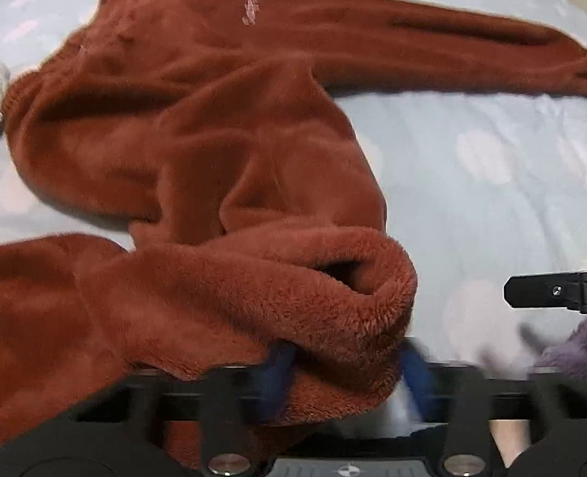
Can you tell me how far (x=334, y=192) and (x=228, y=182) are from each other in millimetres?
77

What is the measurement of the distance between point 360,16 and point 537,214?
333 mm

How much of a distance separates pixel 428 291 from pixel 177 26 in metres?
0.379

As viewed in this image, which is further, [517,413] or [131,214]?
[131,214]

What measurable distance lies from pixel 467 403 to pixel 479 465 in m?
0.022

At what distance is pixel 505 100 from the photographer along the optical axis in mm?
426

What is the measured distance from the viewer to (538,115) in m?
0.419

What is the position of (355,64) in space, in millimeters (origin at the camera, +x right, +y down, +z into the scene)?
(60, -182, 388)

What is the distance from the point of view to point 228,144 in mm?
294

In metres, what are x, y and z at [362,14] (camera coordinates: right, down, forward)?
(0.081, -0.296, 0.465)

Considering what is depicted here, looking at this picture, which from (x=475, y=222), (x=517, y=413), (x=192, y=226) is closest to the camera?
(x=517, y=413)

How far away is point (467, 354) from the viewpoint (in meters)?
0.259

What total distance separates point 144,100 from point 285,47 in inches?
6.82

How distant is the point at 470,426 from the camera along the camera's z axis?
68 mm

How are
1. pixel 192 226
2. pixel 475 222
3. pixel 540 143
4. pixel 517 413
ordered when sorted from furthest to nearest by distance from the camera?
pixel 540 143, pixel 475 222, pixel 192 226, pixel 517 413

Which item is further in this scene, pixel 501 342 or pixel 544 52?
pixel 544 52

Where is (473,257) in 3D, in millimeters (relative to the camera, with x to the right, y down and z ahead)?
(146, 15, 303)

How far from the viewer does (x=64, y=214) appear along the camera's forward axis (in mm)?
297

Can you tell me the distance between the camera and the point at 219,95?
1.108 feet

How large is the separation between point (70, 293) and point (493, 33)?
1.984ft

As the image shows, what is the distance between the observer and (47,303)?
9.25 inches

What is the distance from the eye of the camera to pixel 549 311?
0.905 feet

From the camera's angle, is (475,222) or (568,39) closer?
(475,222)
